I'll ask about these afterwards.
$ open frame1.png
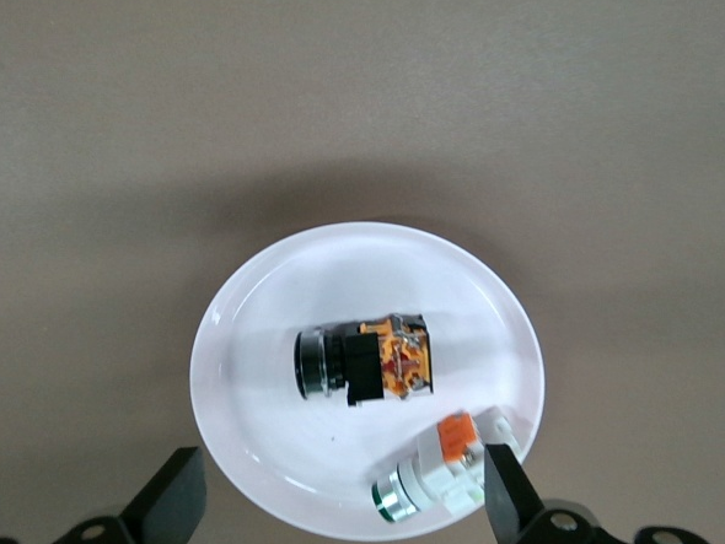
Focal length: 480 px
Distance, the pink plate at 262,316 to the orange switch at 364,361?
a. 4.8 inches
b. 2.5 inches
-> b
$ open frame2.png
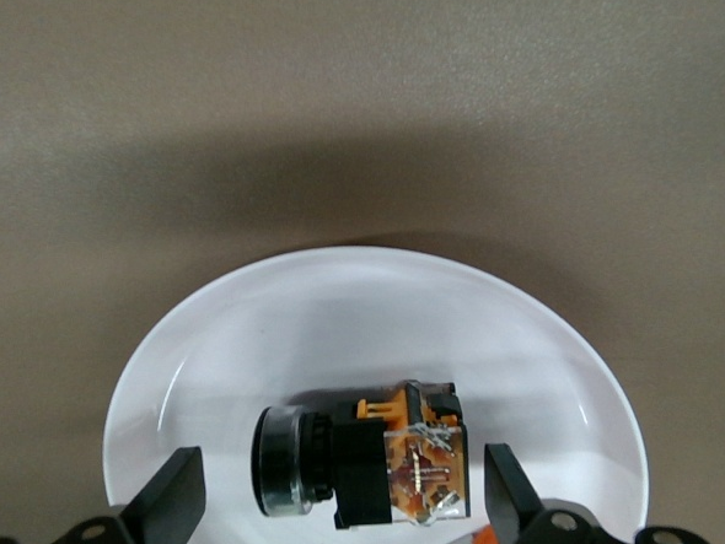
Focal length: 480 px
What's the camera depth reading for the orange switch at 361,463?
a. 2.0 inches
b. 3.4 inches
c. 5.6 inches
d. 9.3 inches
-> c
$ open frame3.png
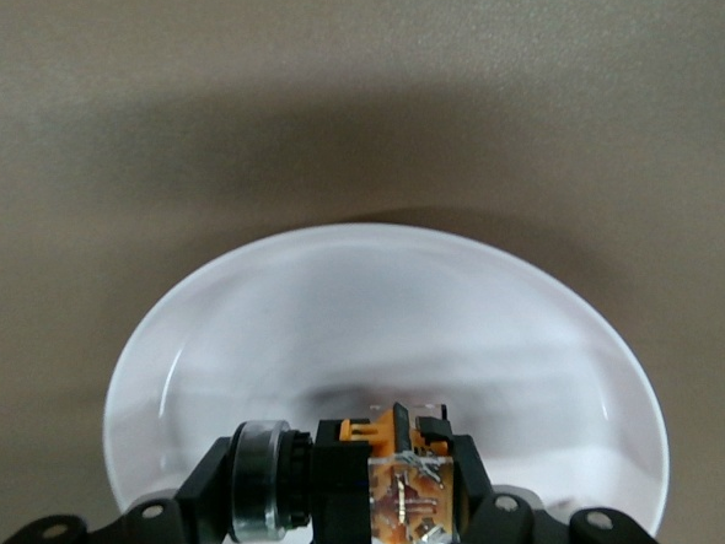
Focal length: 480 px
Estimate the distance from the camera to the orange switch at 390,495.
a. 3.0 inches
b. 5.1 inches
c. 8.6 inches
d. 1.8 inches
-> b
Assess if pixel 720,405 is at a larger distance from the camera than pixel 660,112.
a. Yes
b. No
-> a
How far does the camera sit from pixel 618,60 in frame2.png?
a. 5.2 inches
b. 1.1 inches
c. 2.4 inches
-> a
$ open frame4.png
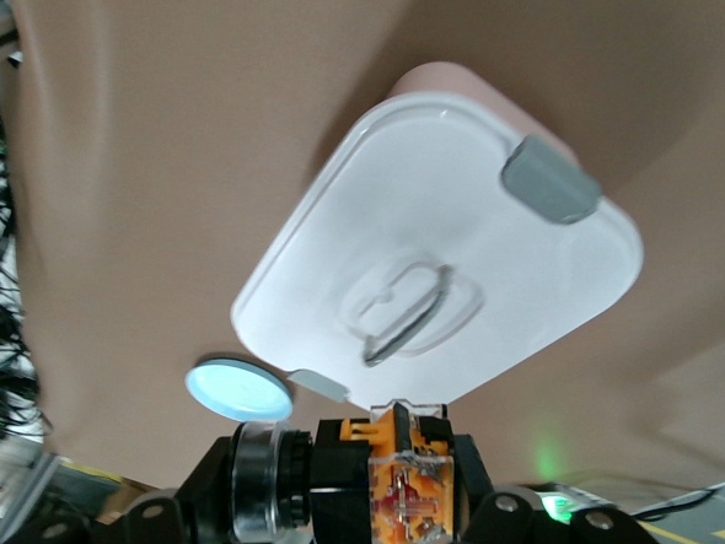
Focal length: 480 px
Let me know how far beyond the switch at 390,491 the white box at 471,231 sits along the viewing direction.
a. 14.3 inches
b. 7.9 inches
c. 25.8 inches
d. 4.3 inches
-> b
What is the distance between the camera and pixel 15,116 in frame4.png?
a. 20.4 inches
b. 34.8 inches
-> a
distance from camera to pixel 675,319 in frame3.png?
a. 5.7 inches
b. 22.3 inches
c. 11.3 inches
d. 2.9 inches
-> a
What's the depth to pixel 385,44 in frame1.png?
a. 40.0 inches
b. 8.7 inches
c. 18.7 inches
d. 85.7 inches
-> b
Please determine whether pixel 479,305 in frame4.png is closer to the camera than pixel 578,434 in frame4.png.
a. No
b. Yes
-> b
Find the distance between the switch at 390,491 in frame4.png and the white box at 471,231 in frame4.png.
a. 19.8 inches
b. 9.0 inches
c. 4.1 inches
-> b
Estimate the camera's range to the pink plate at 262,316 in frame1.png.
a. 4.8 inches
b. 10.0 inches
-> b
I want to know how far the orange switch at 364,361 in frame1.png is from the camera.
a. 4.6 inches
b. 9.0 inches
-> b
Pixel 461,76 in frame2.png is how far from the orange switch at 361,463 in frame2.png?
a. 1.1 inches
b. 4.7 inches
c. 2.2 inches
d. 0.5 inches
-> b
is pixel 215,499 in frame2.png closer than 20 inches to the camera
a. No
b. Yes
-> b
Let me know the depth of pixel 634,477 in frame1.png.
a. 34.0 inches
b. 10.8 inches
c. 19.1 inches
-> b
